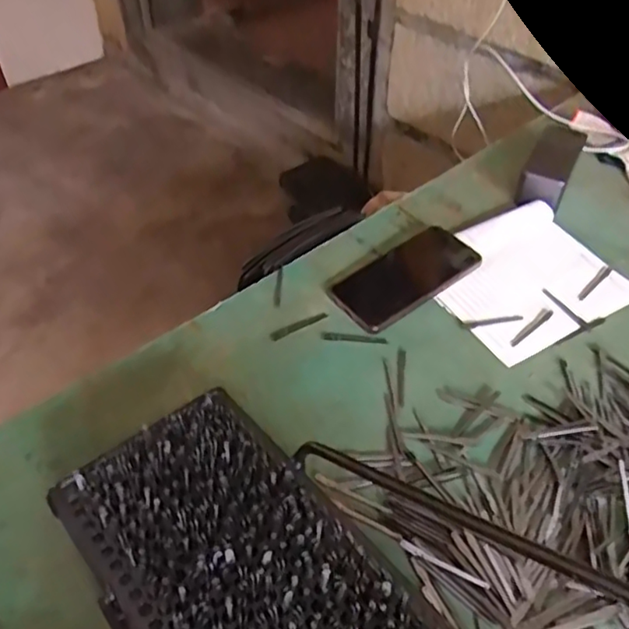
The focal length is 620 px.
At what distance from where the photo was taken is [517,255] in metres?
0.692

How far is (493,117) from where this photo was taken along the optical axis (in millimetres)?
1197

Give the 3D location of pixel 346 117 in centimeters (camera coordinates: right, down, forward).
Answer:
(8.0, -49.8, 156.0)

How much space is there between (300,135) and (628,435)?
135.8cm

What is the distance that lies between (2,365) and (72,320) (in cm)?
20.7

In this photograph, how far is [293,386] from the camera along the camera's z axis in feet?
1.892

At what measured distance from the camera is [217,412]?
18.00 inches

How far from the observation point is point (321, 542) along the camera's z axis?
38.6cm

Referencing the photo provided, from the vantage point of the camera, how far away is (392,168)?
149.6cm

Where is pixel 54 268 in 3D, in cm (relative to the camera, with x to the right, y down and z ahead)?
(-68.8, -12.0, 162.9)

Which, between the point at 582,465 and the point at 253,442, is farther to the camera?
the point at 582,465

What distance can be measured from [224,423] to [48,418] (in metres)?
0.179

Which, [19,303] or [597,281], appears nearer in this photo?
[597,281]

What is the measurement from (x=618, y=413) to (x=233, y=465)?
0.354m

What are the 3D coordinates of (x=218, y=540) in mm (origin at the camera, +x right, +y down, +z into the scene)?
(-60, 142, 387)

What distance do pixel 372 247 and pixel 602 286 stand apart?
255 mm

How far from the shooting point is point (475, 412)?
0.557 m

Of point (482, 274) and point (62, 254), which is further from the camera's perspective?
point (62, 254)

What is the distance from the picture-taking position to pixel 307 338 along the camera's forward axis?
618mm

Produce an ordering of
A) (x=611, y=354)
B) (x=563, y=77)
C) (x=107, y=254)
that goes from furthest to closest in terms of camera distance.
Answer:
(x=107, y=254) > (x=563, y=77) > (x=611, y=354)

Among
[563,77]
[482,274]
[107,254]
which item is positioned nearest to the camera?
[482,274]

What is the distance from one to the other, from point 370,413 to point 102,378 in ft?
0.803

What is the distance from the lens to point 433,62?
1.300 metres
